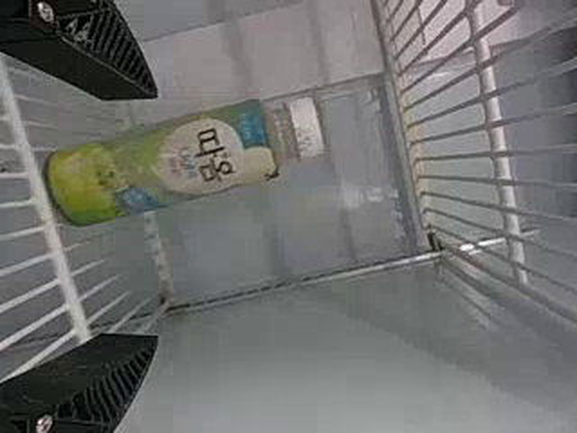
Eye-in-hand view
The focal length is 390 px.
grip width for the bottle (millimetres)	51
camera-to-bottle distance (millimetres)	243
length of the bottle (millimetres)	159
